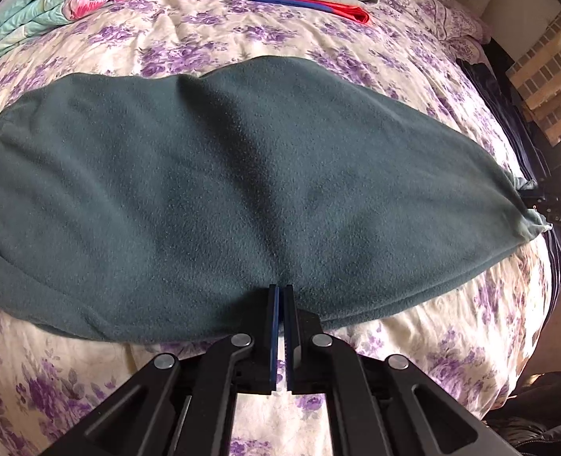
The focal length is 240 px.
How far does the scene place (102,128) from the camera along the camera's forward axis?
9.6 centimetres

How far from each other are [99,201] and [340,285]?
0.128 meters

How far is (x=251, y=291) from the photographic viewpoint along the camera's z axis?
0.357ft

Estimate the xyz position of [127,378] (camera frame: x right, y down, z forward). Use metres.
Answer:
(-0.068, 0.067, 0.077)

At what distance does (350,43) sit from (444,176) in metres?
0.192

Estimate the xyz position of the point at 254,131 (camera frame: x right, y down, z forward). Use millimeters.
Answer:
(-14, -52, 123)

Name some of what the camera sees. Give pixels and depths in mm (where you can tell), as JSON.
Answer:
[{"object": "teal pants", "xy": [222, 195], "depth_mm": 117}, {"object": "floral bed", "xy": [458, 353], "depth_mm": 121}, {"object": "bed sheet", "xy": [458, 329], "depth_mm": 127}, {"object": "folded quilt", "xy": [32, 10]}]

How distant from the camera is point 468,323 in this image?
13.0 centimetres

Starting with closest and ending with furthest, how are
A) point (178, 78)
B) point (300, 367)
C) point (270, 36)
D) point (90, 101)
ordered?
point (300, 367) → point (90, 101) → point (178, 78) → point (270, 36)

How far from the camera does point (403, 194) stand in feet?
0.488

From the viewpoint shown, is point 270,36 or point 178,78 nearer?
point 178,78

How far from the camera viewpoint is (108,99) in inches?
3.80

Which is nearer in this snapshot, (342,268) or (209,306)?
(209,306)

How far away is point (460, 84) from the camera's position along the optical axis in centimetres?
31.9

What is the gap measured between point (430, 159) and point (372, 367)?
0.175m

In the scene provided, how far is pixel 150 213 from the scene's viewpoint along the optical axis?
105 millimetres

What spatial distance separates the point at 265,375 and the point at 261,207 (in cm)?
8.0

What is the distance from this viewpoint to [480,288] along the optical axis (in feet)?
0.475
